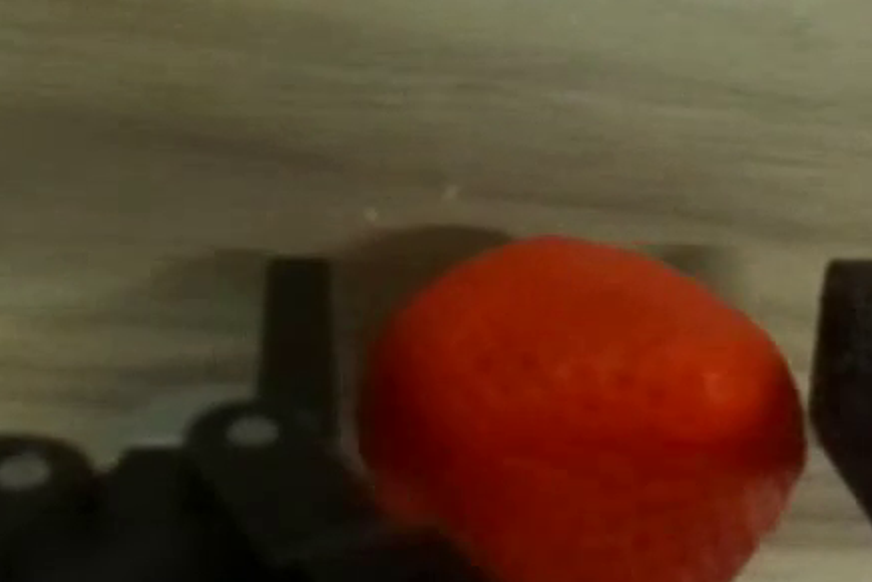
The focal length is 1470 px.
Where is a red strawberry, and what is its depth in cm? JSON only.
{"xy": [582, 400], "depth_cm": 14.2}
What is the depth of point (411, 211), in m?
0.174
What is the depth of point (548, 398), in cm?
14.3
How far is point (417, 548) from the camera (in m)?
0.100
